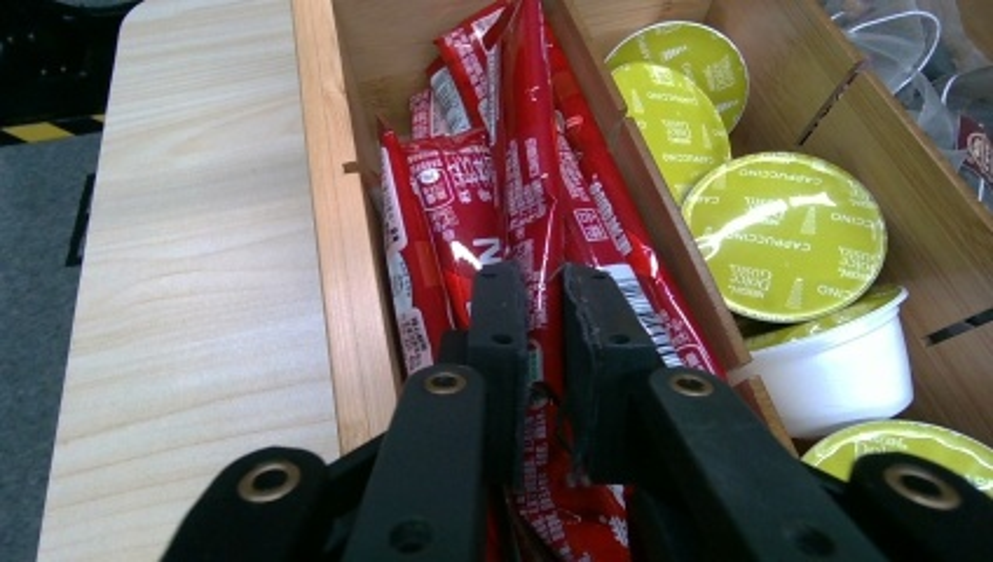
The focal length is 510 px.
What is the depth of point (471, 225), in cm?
11.8
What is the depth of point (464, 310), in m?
0.112
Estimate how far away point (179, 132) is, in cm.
22.6
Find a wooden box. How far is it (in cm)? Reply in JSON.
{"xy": [823, 111], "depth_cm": 15.1}
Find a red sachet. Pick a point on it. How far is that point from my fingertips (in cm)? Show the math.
Where the fingertips would meet: at (539, 315), depth ≈ 11.4 cm
Red sachet: at (422, 314), depth ≈ 10.9 cm
Forward = object depth - fingertip depth = 10.9 - 11.4 = -0.5 cm
Right of the fingertips ≈ -2.5 cm
Down from the fingertips ≈ 0.0 cm
Straight-line distance = √(forward² + right² + down²) = √((-0.5)² + (-2.5)² + 0.0²) = 2.5 cm
